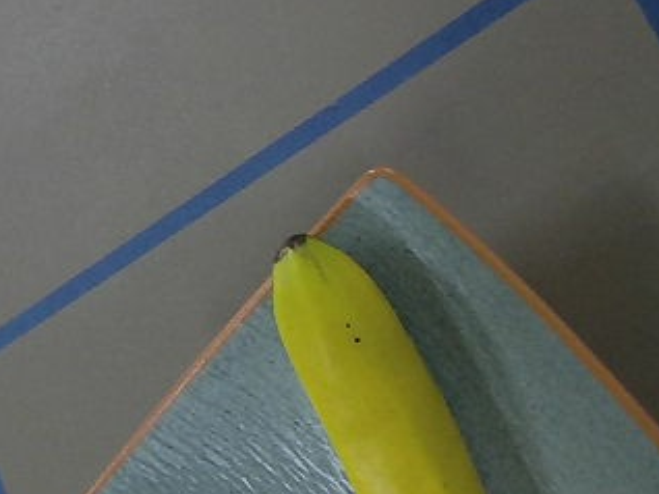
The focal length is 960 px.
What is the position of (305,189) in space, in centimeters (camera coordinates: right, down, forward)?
(-1.0, -2.5, 42.0)

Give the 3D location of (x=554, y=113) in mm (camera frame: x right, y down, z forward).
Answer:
(87, -51, 364)

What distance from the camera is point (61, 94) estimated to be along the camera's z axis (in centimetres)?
47.9

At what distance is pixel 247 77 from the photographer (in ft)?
1.402

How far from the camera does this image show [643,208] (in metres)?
0.352

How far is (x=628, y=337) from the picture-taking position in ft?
1.185

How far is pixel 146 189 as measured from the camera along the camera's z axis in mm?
461

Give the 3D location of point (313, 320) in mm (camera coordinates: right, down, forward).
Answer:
(-5, 23, 314)

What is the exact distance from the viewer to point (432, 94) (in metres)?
0.387

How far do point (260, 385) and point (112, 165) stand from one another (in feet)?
0.544

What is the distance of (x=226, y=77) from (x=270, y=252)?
81mm

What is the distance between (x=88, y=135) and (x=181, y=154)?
0.183ft

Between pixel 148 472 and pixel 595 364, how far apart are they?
18.4 cm

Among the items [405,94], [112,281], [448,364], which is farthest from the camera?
[112,281]

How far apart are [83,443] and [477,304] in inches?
10.54

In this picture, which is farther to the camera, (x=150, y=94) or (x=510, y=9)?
(x=150, y=94)

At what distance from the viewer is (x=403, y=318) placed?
0.319 meters

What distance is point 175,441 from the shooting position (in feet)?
1.235

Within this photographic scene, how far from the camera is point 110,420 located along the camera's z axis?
0.487 metres

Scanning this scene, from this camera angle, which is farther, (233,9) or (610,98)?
(233,9)

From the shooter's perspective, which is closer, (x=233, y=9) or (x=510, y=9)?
(x=510, y=9)

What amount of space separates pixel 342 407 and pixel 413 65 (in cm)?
15.0

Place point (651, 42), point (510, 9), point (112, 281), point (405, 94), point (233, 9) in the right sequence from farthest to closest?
point (112, 281) → point (233, 9) → point (405, 94) → point (510, 9) → point (651, 42)
